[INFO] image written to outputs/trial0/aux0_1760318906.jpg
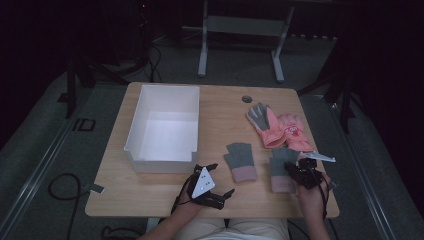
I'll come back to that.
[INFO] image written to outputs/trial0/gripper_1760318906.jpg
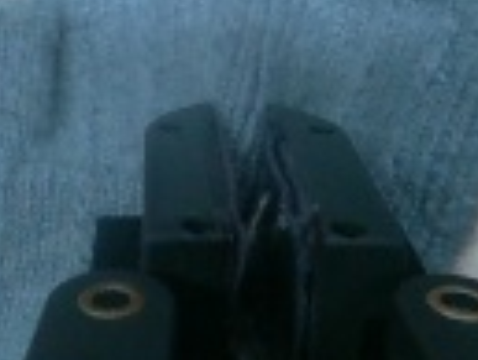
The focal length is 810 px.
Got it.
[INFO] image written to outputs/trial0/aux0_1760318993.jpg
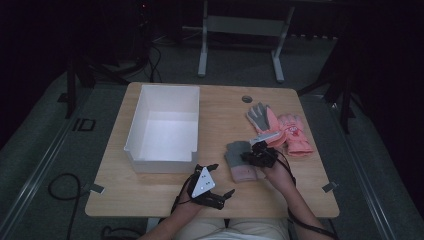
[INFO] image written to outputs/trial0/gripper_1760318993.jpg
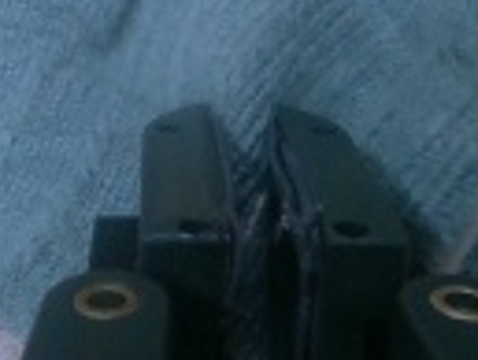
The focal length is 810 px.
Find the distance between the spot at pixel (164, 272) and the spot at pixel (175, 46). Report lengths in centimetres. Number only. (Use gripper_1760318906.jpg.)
4.3
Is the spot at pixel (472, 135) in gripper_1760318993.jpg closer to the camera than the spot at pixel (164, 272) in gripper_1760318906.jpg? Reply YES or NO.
NO.
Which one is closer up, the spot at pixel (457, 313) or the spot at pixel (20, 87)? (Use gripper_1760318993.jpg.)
spot at pixel (457, 313)
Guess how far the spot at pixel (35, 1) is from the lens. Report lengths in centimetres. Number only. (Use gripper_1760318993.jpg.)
11.0
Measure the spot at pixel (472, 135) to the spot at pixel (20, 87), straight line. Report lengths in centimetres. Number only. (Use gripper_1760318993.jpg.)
5.9
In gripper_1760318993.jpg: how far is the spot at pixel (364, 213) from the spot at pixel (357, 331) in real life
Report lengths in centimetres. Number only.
1.1
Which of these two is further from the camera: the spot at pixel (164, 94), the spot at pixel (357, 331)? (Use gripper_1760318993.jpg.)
spot at pixel (164, 94)
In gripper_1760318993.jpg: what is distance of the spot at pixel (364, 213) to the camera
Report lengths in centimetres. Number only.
7.7
